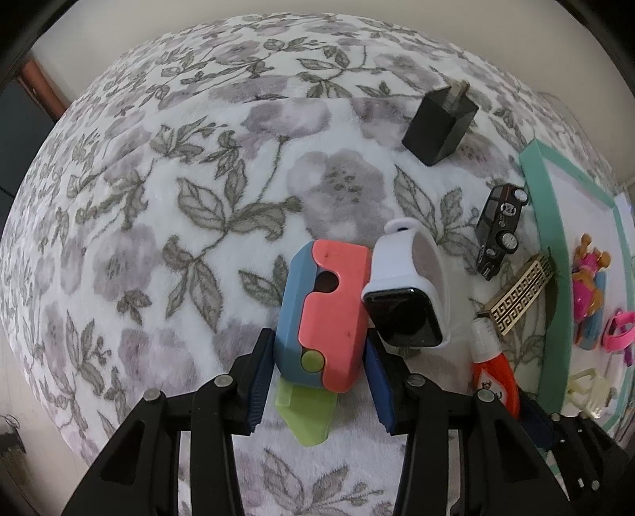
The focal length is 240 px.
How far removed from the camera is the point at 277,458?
0.110 meters

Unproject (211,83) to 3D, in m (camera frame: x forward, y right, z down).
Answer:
(0.181, -0.110, -0.200)

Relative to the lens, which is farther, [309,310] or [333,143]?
[333,143]

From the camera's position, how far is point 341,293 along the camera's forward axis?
0.361 ft

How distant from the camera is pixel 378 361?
0.304 feet

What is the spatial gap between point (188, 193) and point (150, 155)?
0.072m

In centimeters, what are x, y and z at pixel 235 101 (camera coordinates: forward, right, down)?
(16.7, -7.1, -15.0)

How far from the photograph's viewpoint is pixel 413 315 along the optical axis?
0.096 meters

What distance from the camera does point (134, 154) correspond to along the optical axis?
0.159m

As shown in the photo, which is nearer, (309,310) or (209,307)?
(309,310)

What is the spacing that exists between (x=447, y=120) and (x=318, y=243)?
110 millimetres

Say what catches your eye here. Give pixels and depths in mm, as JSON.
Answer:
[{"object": "coral-blue toy", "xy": [324, 318], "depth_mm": 108}, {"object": "smartwatch", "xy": [409, 294], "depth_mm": 90}]

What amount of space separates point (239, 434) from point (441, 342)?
9.1cm

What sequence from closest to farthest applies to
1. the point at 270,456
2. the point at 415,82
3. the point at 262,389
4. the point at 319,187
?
the point at 262,389
the point at 270,456
the point at 319,187
the point at 415,82

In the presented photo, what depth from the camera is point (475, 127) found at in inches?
6.38

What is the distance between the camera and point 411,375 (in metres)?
0.080

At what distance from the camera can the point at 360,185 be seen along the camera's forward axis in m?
0.147

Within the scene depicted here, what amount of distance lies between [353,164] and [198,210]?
0.353 ft
